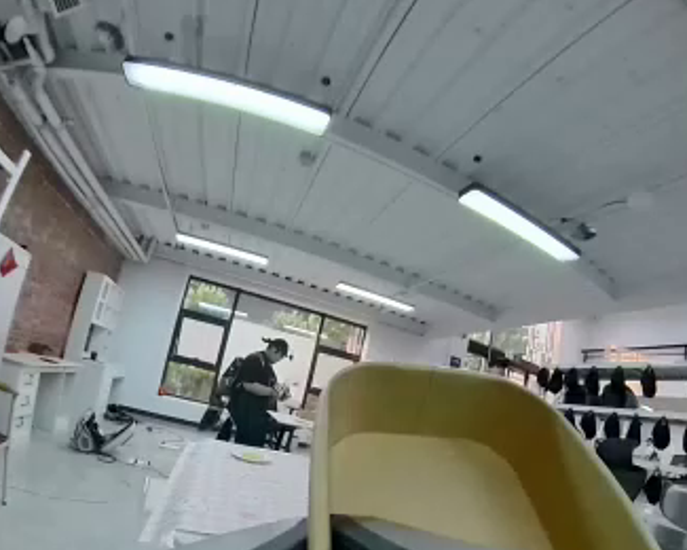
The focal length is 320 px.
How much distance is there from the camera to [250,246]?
4699mm

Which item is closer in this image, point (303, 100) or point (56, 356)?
point (303, 100)

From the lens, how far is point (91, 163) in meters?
3.11

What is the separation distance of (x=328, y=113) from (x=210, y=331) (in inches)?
165.99

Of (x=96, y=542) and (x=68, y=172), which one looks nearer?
(x=96, y=542)

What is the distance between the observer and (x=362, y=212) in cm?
336.9

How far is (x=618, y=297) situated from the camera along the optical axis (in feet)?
10.08

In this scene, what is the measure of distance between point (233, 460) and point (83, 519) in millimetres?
1455

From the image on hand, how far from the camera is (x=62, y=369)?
2.42 meters

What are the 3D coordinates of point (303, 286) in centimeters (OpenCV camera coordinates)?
(-68.9, 18.9, 552.8)

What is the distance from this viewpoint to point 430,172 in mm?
2383

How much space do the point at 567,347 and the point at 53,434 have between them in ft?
34.56

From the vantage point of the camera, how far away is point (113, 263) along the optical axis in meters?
4.45

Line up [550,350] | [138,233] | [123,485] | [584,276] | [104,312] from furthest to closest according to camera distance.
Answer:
[550,350], [138,233], [104,312], [584,276], [123,485]

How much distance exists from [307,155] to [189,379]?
156.04 inches

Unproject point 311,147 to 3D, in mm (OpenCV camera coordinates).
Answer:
(-244, -1041, 2617)

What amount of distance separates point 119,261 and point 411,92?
492.3cm

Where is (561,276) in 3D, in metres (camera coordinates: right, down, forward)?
(2.460, -0.096, 3.345)

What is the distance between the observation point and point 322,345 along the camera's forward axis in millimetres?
5328

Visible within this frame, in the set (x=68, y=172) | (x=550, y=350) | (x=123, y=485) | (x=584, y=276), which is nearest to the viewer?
(x=123, y=485)

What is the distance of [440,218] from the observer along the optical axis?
3142mm

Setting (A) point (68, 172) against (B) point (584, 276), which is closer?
(A) point (68, 172)

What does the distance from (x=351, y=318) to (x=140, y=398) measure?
385.3cm
